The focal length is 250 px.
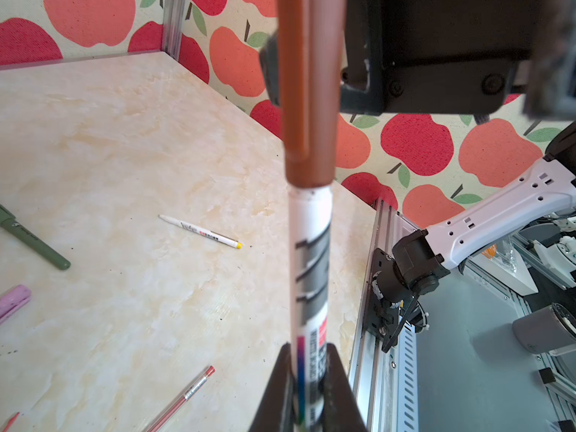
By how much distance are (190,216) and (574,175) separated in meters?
0.55

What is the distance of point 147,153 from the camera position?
468 millimetres

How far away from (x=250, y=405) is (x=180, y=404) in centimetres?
7.7

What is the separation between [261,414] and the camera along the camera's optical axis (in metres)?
0.06

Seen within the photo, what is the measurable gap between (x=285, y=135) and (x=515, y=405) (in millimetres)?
738

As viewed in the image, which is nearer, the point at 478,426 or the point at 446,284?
the point at 478,426

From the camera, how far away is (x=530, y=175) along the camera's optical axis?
13.12 inches

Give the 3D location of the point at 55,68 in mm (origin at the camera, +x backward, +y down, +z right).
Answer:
(-493, -253, -424)

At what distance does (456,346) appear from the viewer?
1.683 feet

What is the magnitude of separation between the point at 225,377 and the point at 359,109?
322 mm

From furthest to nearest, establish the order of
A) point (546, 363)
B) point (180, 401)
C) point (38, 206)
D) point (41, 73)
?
point (546, 363), point (41, 73), point (38, 206), point (180, 401)

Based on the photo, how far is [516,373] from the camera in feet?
1.79

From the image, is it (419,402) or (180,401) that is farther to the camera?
(419,402)

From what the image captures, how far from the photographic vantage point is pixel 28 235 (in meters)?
0.31

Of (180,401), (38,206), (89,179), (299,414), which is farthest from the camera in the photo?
(89,179)

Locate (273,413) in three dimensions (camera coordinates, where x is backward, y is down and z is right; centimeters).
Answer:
(-6.4, 4.5, -0.3)

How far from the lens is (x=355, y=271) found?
20.36 inches

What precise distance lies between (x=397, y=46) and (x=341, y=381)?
12.9 centimetres

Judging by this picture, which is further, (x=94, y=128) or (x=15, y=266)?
(x=94, y=128)

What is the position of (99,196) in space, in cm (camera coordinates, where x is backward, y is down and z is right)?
(-38.4, -2.7, -26.6)

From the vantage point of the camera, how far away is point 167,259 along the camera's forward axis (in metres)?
0.37

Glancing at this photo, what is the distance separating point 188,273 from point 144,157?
22.2 cm

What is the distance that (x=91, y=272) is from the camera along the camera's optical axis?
32.4cm
